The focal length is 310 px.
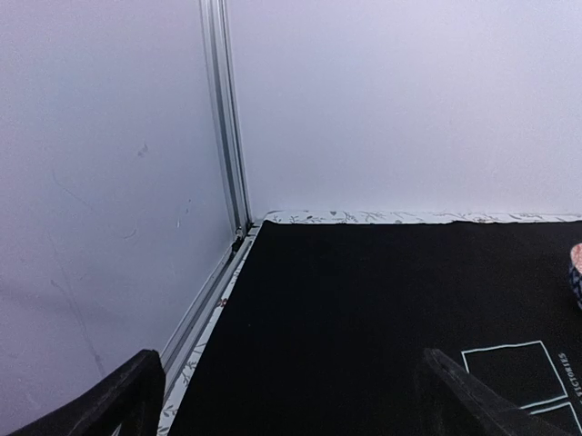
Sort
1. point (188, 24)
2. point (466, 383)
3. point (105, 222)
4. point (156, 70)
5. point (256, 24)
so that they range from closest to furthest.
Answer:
point (466, 383), point (105, 222), point (156, 70), point (188, 24), point (256, 24)

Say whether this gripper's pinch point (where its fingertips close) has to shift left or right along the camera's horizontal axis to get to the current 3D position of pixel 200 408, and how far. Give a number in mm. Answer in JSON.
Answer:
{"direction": "left", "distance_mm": 72}

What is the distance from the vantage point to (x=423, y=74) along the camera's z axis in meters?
0.397

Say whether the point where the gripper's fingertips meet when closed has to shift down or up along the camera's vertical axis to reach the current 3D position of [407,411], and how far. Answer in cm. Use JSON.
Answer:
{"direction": "down", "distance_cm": 10.2}

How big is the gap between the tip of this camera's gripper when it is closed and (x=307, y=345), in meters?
0.193

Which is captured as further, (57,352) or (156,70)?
(156,70)

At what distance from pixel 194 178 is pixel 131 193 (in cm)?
13.2

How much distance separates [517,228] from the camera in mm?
408

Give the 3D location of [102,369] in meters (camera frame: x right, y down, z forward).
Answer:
(-0.166, 0.139, 0.219)

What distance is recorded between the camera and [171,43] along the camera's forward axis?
0.319 meters

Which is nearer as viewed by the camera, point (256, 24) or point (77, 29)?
point (77, 29)

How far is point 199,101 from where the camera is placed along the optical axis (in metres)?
0.404

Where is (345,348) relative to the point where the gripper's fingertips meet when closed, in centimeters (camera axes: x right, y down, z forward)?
(5.2, 7.2, 17.2)

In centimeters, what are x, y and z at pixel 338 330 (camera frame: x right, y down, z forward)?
(4.9, 11.3, 28.6)

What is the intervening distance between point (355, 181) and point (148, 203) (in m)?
0.321

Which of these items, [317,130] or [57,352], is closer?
[57,352]

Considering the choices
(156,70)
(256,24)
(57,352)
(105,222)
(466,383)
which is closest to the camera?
(466,383)

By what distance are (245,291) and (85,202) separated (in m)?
0.205

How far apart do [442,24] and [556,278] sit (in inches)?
15.18

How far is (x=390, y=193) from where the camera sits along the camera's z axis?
1.609 ft

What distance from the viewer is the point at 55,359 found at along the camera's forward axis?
172 millimetres

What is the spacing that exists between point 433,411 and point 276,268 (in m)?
0.315

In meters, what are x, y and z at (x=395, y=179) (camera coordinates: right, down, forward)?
(0.172, -0.056, 0.479)

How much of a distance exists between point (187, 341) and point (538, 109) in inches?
23.48

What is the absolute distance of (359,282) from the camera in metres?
0.349

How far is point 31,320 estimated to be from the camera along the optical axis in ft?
0.513

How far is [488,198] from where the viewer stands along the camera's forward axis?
45.6 cm
